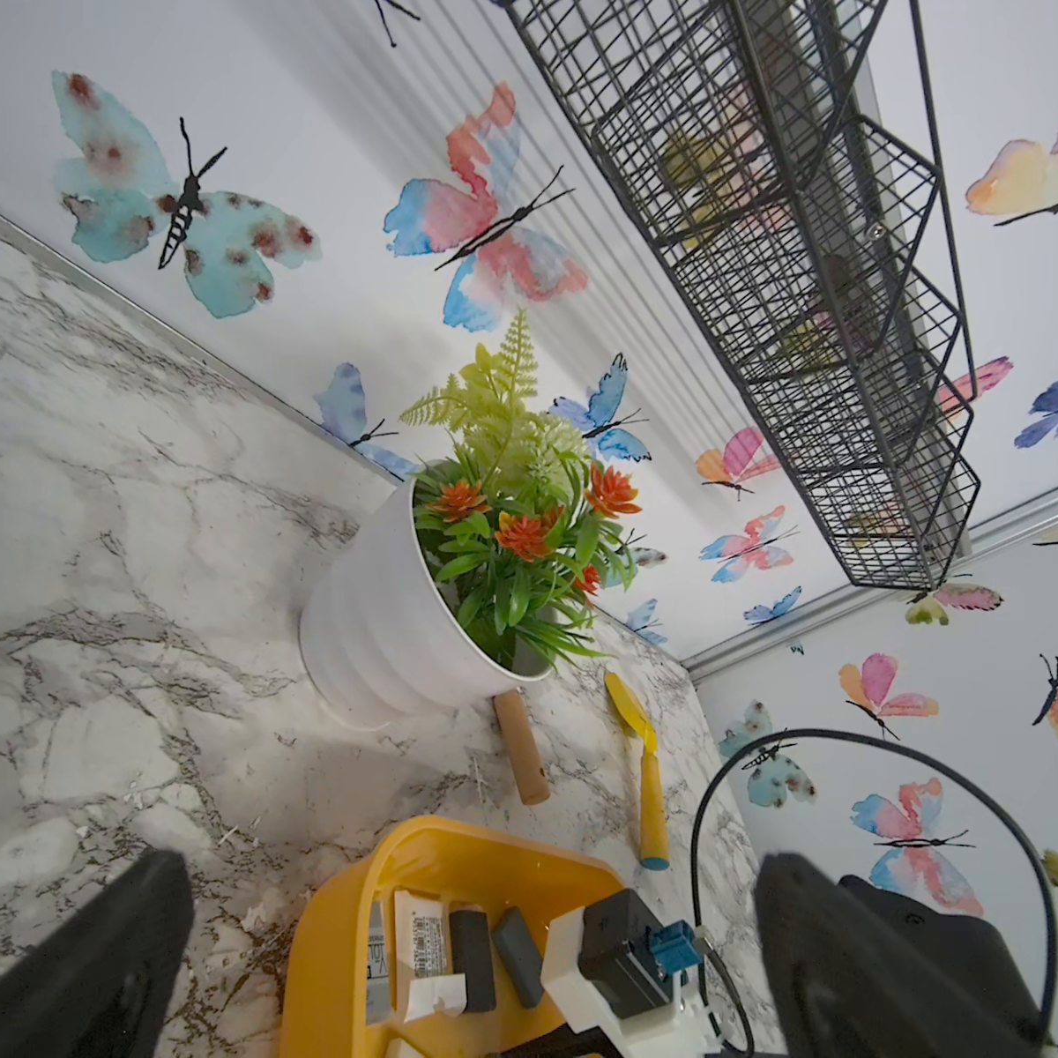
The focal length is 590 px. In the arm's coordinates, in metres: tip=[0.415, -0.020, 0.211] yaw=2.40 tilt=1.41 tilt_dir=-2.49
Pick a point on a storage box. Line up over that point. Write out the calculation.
Storage box: pixel (348, 906)
Spot straight below the gripper: below the image
Error right in the image ≈ 0.079 m
Error up in the image ≈ 0.048 m
Image right, in the arm's axes = (cos(yaw), sin(yaw)) = (cos(2.40), sin(2.40)) = (-0.737, 0.675)
Image up, in the arm's axes = (-sin(yaw), cos(yaw)) = (-0.675, -0.737)
Move = error right * image right + error up * image up = 0.079 * (-0.737, 0.675) + 0.048 * (-0.675, -0.737) = (-0.091, 0.018) m
Goal = tip + move = (0.415, -0.020) + (-0.091, 0.018) = (0.324, -0.002) m
Length of the move = sqrt((-0.091)^2 + 0.018^2) = 0.093 m
Lined up to begin with (within 0.02 m)? 0.093 >= 0.02, so no
